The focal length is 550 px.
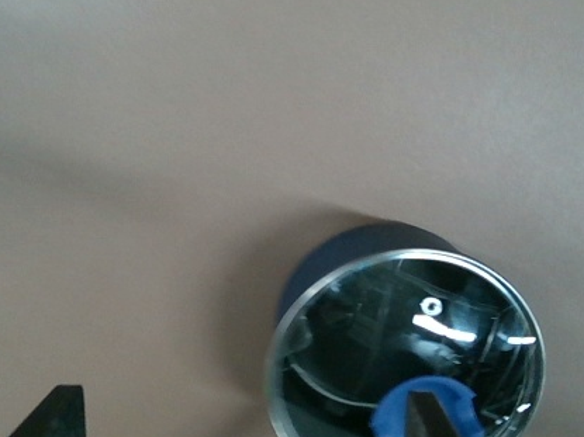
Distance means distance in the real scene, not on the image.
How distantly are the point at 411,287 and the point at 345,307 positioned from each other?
4.9cm

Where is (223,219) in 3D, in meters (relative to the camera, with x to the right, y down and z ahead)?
(-0.050, 0.001, 0.393)

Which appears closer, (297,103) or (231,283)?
(297,103)

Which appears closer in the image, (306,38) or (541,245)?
(306,38)

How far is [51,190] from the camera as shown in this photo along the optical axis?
15.06 inches

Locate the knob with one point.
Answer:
(394, 413)

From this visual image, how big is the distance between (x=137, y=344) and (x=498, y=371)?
0.868 ft

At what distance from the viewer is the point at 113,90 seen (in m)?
0.37

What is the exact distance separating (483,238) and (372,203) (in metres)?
0.09

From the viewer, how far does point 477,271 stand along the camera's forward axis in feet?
1.09

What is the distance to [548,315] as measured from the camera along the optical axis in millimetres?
423

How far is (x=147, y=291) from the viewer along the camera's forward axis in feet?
1.32

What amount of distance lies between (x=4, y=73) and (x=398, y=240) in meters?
0.29

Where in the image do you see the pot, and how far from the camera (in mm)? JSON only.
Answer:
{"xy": [405, 357], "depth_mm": 404}

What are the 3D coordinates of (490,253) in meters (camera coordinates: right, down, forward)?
(0.147, 0.026, 0.409)

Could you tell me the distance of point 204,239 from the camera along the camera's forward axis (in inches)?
15.58

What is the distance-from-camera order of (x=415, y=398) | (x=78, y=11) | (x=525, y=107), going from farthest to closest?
(x=525, y=107) → (x=78, y=11) → (x=415, y=398)

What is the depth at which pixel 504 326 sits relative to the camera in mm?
377

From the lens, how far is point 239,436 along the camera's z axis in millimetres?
433
